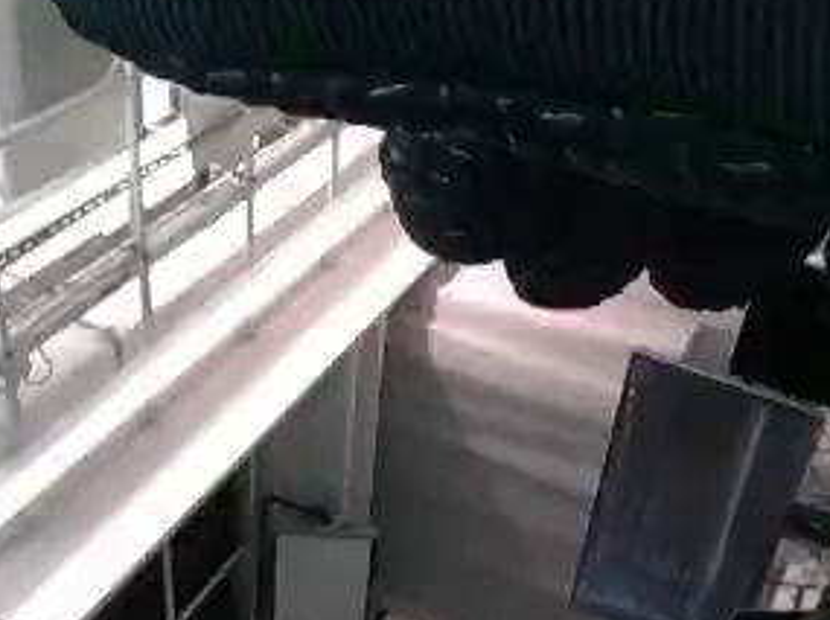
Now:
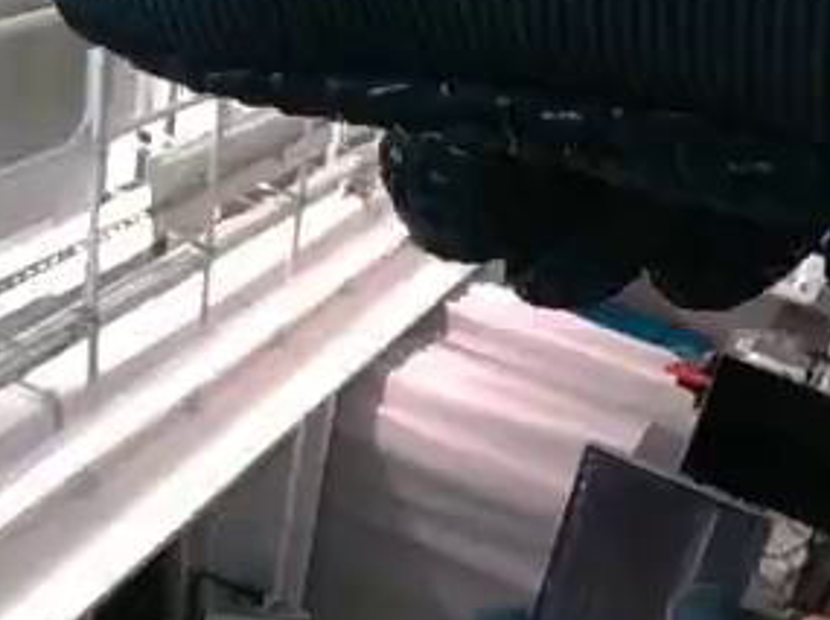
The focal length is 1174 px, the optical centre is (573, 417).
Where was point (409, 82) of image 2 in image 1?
on the gripper
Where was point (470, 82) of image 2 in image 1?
on the gripper
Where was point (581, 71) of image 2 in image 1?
on the gripper
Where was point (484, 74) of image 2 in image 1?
on the gripper
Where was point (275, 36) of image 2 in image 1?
on the gripper
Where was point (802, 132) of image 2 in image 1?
on the gripper
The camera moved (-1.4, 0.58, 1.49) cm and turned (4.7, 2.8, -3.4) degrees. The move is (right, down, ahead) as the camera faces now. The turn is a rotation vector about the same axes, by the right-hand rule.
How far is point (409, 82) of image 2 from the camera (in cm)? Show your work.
Match in image 1: it moves with the camera, so can't triangulate
Estimated depth ≈ 7.7 cm
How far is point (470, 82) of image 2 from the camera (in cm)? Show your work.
Match in image 1: it moves with the camera, so can't triangulate
Estimated depth ≈ 7.5 cm
